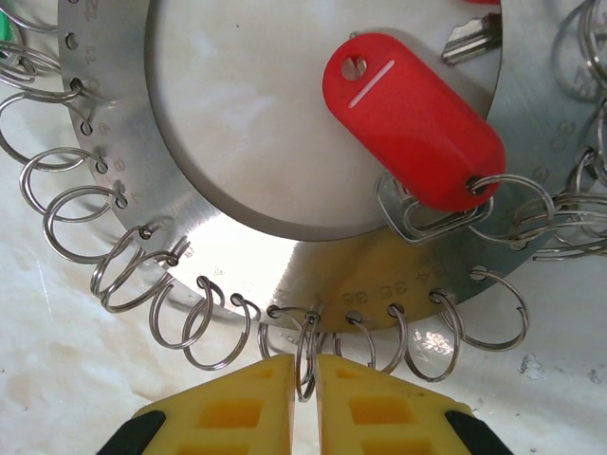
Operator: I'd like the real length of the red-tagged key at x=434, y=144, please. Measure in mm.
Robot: Around 49 millimetres
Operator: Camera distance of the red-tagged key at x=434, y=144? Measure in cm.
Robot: Around 8.3 centimetres
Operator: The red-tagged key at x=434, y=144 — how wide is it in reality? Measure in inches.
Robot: Around 0.8 inches
